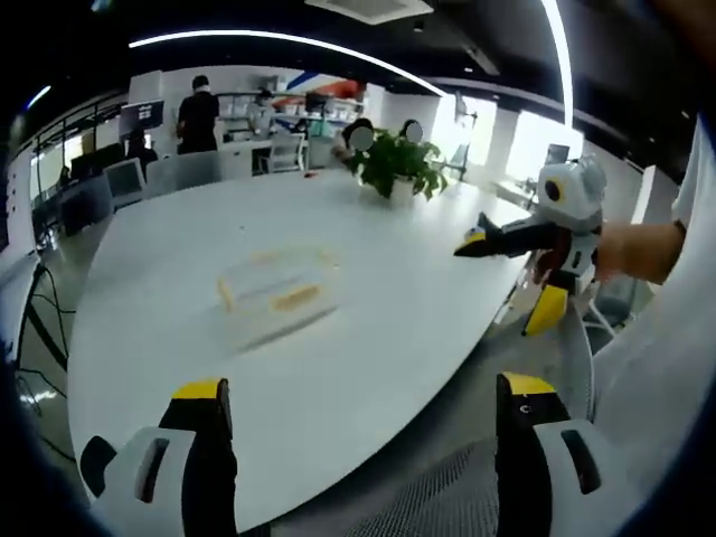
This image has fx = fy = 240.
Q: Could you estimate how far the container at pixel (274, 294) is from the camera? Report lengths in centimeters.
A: 29.8cm
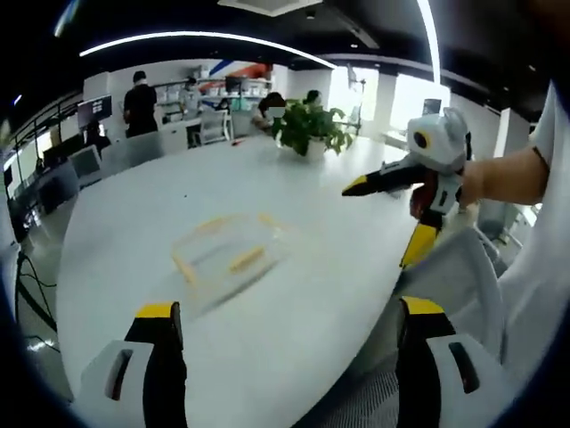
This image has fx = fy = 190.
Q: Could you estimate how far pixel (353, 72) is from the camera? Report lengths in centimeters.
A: 160.8cm
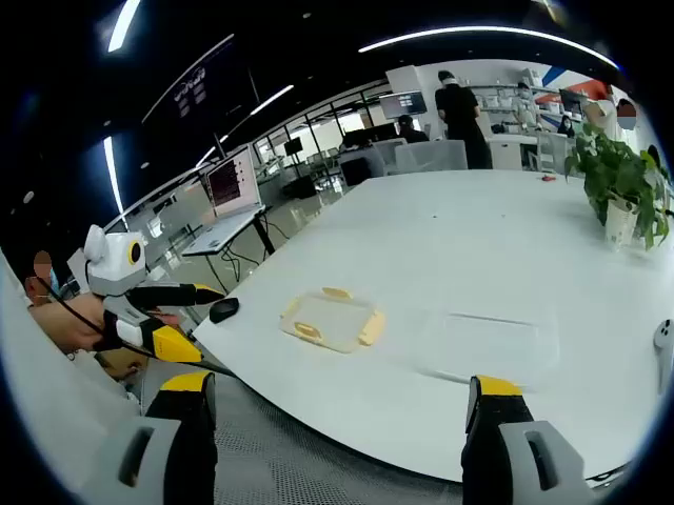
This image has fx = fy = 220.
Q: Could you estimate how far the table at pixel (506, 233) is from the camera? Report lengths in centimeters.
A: 41.4cm
